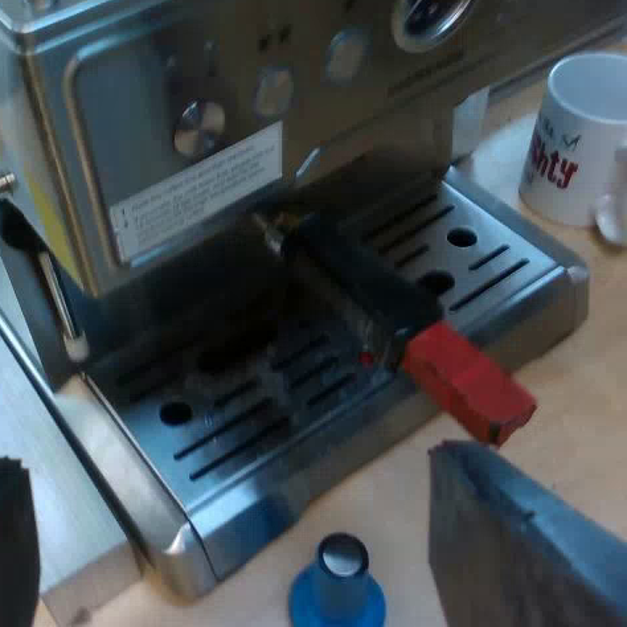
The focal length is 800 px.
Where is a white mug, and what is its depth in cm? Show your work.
Position in the image: (581, 138)
Opposite edges: (573, 56), (573, 225)
Apparent span = 225 − 56 = 169 px
True span ≈ 12.0 cm
Distance = focal length × true span / apparent span = 800 × 12.0 / 169 = 56.8 cm
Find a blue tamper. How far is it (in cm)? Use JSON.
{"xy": [339, 584], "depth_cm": 37.8}
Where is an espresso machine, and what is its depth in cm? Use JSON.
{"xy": [177, 138], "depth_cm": 25.7}
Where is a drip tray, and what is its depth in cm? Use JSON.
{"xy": [244, 449], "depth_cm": 43.8}
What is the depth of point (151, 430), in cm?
44.9
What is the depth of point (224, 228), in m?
0.299
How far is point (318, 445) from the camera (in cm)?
44.0
